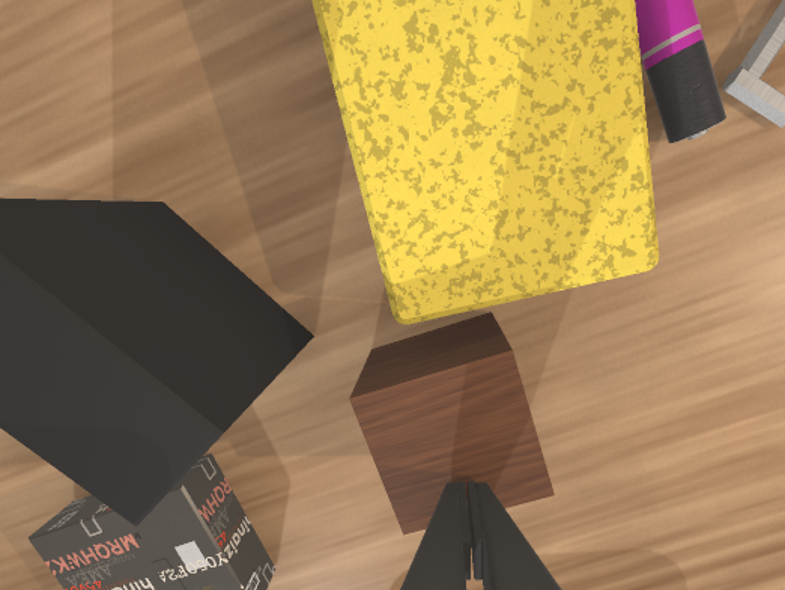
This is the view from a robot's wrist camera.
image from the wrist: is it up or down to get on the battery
For the jaws to point directly at the battery, the camera frame direction is up.
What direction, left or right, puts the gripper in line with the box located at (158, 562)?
Compared with the jaws, the box located at (158, 562) is off to the left.
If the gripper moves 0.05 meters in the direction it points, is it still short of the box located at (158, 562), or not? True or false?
False.
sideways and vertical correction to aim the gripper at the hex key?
Lining the jaws up with the hex key requires a translation of 0.079 meters right and 0.113 meters up.
